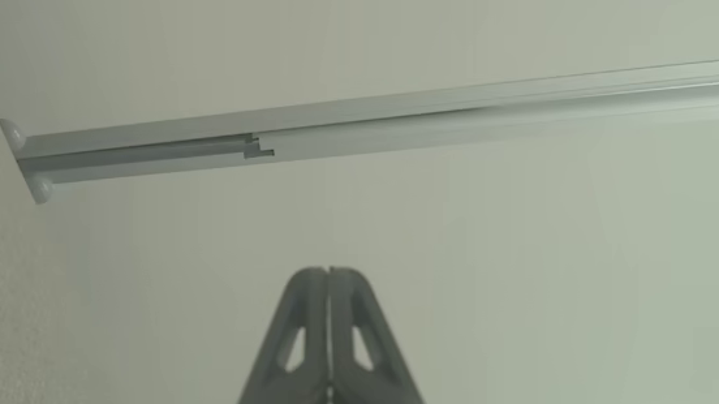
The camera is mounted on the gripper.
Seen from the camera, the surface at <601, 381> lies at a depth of thirty-eight inches.
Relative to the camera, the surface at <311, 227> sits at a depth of thirty inches.
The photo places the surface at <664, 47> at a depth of twenty-six inches.
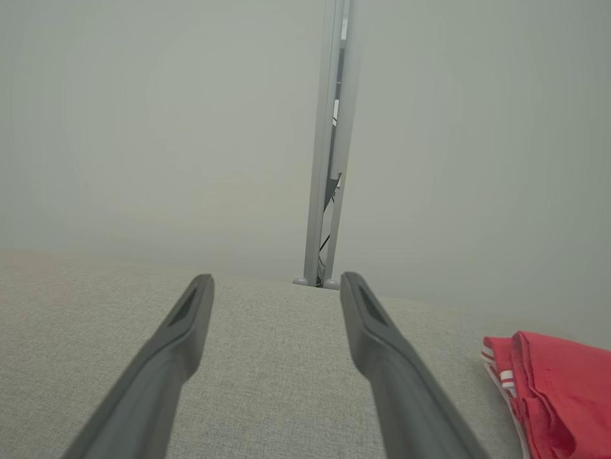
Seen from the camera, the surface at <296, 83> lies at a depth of twenty-six inches.
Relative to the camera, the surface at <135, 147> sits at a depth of twenty-eight inches.
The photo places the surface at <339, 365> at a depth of twelve inches.
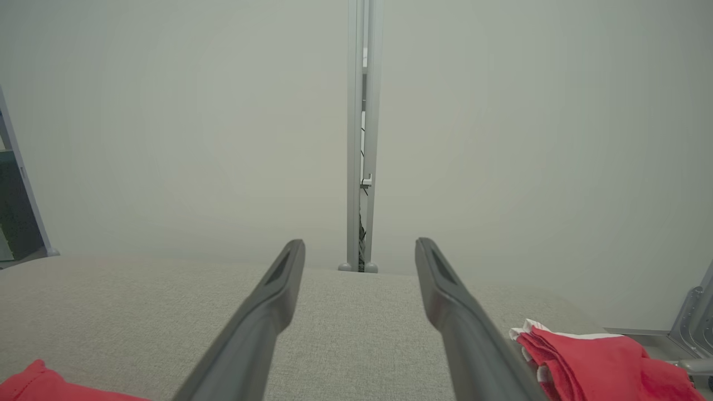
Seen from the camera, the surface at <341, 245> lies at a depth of thirty-one inches.
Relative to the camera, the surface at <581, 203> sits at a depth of twenty-seven inches.
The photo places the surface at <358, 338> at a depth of thirteen inches.
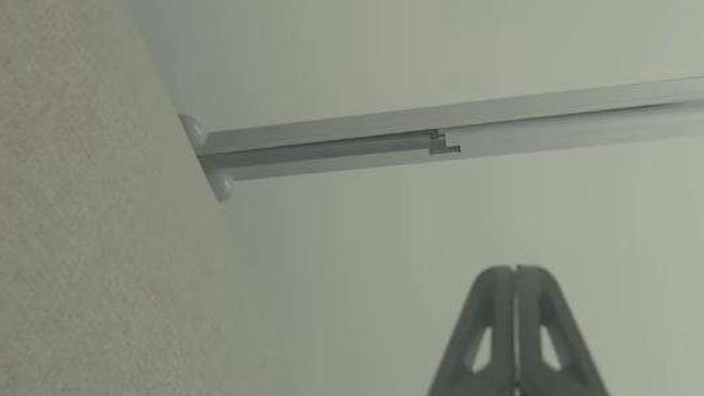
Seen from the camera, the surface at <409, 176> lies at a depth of thirty inches.
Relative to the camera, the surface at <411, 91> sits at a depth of twenty-seven inches.
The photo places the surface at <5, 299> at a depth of ten inches.
